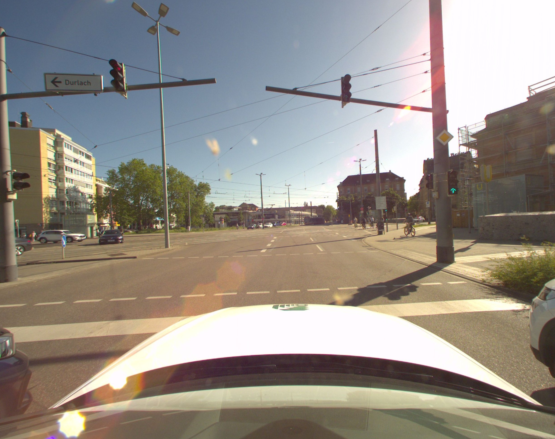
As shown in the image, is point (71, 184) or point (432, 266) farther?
point (71, 184)

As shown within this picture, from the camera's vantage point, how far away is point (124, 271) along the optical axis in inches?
298

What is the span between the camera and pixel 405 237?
15.9 metres

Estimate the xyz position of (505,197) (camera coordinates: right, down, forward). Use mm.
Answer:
(18459, -1724, 16807)

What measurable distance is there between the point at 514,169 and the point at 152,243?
36.8 m

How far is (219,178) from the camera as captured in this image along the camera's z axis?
20463 mm

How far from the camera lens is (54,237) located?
28.9m

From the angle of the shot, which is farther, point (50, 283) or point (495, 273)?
point (50, 283)

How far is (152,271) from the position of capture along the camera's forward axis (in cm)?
748

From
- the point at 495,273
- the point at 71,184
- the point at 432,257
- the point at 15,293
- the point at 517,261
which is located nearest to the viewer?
the point at 517,261

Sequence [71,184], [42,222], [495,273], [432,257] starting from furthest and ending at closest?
[71,184] → [42,222] → [432,257] → [495,273]

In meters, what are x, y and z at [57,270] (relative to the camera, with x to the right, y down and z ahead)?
(-7.77, 1.79, 8.12)

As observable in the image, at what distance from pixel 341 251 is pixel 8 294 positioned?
11277 millimetres

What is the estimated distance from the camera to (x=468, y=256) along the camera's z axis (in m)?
7.86

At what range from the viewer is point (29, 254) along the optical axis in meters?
15.4

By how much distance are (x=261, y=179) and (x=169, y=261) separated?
4763 centimetres

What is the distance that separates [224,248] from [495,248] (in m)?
13.6

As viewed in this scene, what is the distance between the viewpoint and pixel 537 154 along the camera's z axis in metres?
20.7

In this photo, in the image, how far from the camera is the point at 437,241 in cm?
755

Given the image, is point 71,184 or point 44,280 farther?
point 71,184

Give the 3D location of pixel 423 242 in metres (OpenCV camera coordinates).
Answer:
(8.78, 1.37, 12.67)

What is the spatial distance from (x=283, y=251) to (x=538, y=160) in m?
28.4

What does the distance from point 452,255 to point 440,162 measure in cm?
370
